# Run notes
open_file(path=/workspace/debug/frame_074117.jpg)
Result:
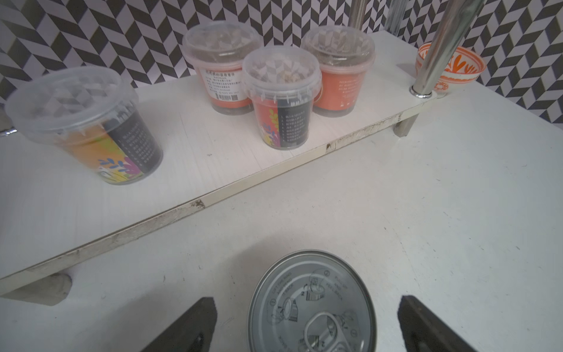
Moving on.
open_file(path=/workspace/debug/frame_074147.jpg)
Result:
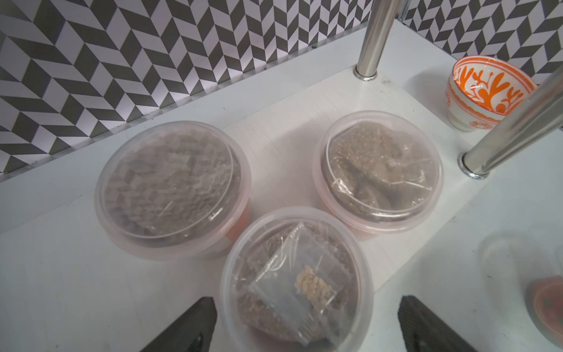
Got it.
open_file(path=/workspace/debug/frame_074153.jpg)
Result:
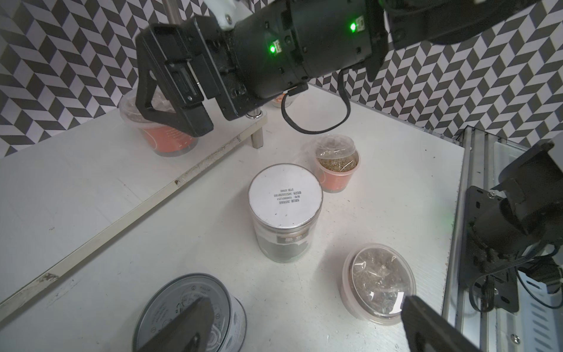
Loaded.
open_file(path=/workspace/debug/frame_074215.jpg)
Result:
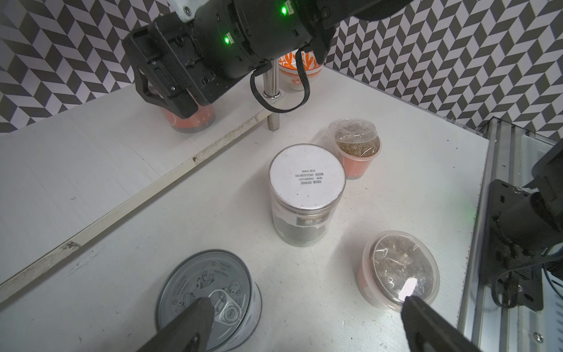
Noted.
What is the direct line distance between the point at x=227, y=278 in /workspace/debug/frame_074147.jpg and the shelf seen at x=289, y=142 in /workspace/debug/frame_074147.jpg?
Straight line: 5.6 inches.
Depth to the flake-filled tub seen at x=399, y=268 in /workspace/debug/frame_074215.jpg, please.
The flake-filled tub seen at x=399, y=268 in /workspace/debug/frame_074215.jpg sits about 7.5 inches away.
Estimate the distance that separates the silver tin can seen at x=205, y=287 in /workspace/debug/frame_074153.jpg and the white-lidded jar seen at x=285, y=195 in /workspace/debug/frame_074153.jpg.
Best guess: 4.4 inches.
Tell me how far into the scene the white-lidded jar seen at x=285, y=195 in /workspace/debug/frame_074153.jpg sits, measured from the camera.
About 8.6 inches from the camera.
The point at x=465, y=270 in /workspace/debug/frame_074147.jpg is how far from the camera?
It's roughly 7.8 inches from the lens.
